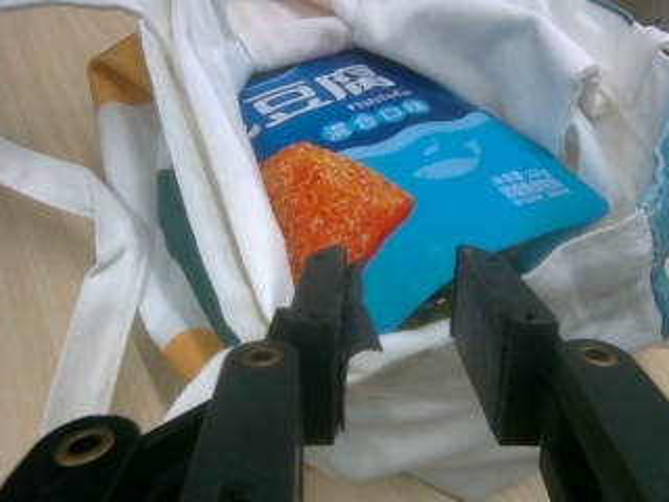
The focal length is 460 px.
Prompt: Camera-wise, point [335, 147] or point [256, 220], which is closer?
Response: point [256, 220]

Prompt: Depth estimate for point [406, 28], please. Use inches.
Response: about 10.0 inches

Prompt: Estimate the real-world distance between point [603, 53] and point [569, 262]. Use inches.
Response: about 5.8 inches

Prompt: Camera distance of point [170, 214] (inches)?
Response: about 8.1 inches

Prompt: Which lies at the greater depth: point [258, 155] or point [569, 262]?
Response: point [258, 155]

